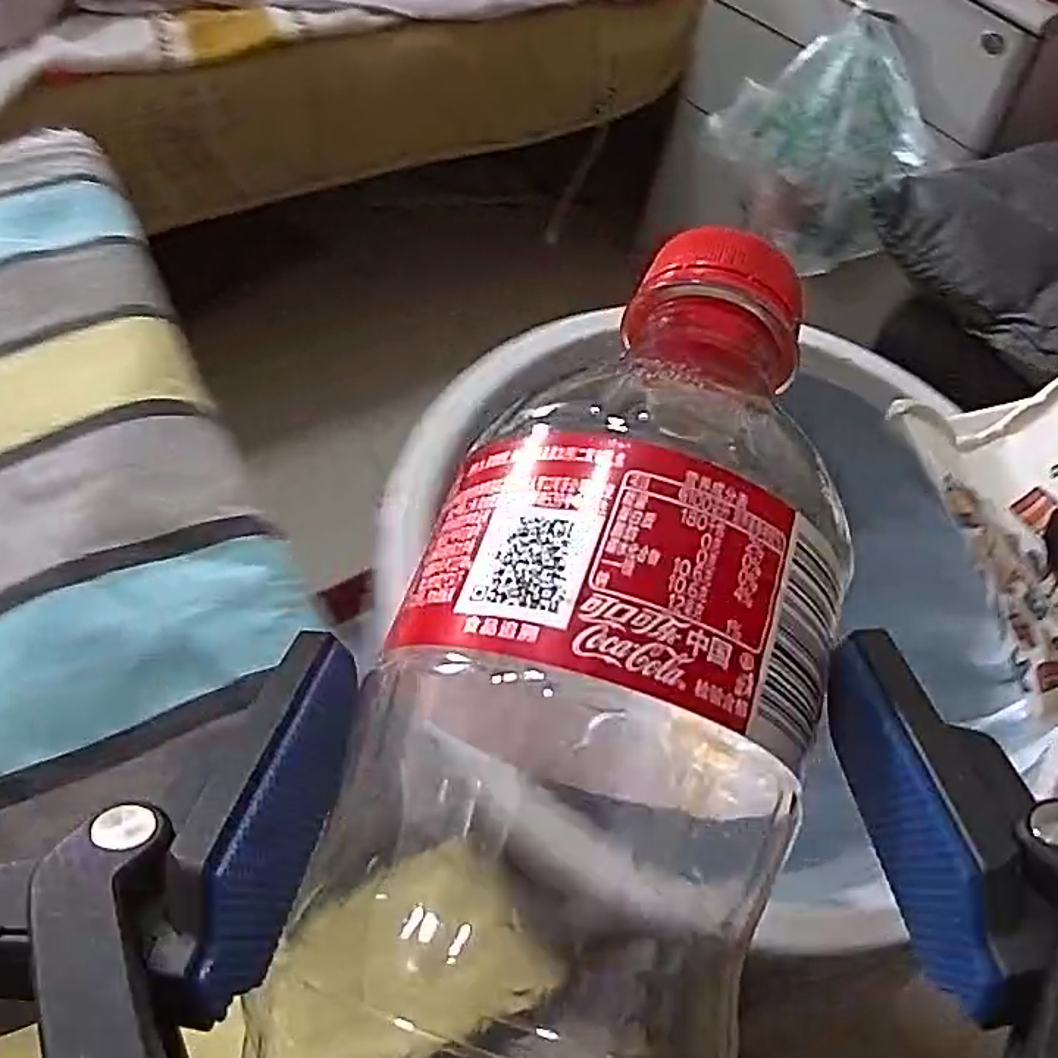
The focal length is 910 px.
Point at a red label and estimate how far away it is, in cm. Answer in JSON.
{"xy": [635, 563], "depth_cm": 10.1}
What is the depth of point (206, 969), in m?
0.063
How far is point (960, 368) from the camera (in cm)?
57.6
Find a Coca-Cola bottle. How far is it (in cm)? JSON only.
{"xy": [497, 1008], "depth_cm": 7.9}
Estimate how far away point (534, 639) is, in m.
0.098
